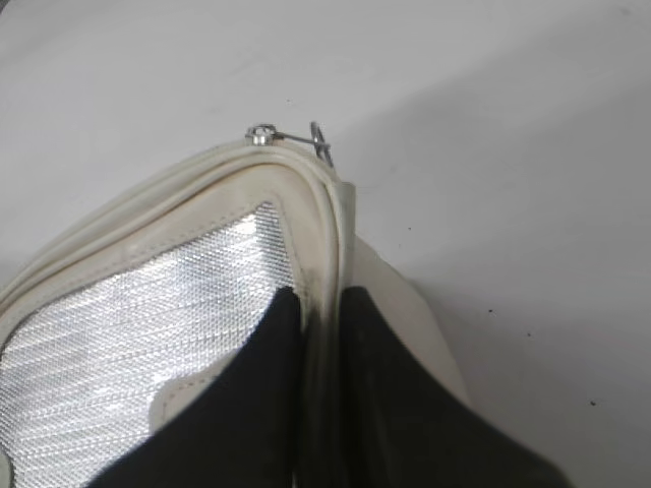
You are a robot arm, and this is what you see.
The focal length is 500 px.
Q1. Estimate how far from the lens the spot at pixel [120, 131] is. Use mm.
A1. 386 mm

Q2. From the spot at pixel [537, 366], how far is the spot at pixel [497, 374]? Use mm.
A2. 17 mm

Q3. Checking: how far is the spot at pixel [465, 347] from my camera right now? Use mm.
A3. 228 mm

